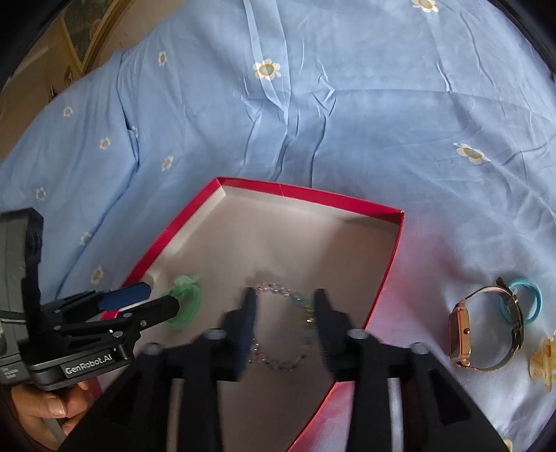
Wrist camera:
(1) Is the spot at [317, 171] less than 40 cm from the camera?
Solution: yes
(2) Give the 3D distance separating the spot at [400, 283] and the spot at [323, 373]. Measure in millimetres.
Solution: 79 mm
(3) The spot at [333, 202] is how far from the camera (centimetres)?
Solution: 17.1 cm
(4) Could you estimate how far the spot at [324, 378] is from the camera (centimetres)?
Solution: 10.6 cm
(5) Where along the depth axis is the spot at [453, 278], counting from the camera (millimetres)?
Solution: 111 mm
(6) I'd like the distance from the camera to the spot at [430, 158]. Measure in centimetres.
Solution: 17.3 cm
